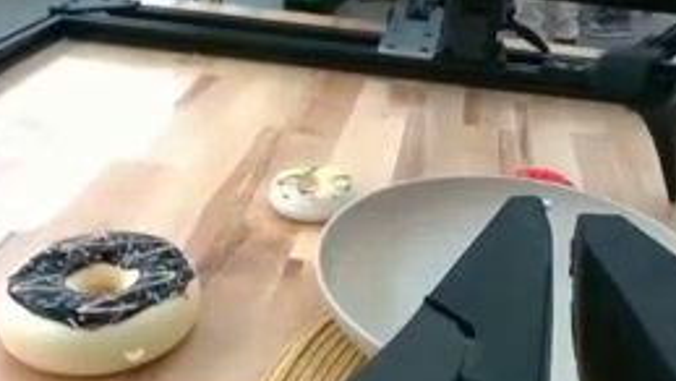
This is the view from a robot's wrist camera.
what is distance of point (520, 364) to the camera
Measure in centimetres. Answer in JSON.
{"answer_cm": 6.5}
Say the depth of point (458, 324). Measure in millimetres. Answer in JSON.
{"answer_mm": 73}
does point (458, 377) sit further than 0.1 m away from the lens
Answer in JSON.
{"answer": false}
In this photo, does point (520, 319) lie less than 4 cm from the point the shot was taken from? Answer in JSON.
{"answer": false}
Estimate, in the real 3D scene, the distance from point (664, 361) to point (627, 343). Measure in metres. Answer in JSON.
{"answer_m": 0.010}
